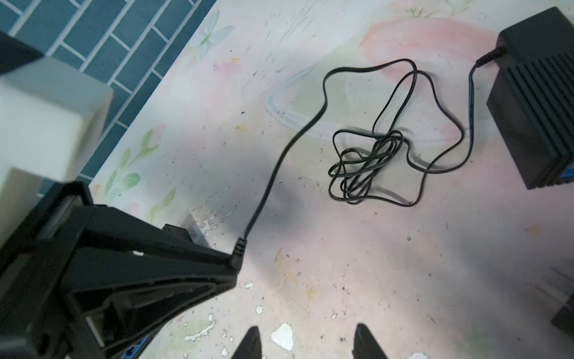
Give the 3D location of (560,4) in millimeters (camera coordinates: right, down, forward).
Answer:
(217, -130, 189)

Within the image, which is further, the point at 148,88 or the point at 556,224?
the point at 148,88

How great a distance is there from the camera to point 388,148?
21.1 cm

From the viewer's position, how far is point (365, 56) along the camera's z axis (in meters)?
0.271

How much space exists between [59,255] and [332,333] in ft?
0.552

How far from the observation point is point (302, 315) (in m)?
0.195

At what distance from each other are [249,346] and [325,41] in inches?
12.64

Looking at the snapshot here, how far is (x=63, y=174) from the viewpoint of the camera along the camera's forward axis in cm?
9.1

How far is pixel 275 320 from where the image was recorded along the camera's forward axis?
0.204m

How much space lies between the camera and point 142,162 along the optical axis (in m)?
0.429

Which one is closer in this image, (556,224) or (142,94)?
(556,224)

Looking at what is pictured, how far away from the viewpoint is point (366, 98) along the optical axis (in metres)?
0.247

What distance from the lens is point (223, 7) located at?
502 millimetres

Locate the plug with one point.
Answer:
[238, 253]

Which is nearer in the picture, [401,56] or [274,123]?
[401,56]

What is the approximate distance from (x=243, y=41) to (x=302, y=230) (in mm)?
324

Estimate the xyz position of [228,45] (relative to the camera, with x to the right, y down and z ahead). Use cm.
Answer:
(-9.6, -20.9, 43.6)

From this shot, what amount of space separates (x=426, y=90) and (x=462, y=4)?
9.4cm
